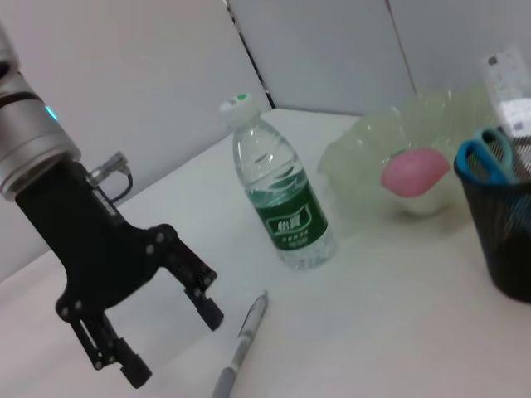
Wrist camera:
The physical width of the bottle at (283, 201) comes out to 58 mm.
Along its longest axis, the bottle at (283, 201) measures 180 mm.
The pink peach at (414, 172) has a depth from the camera of 463 mm.
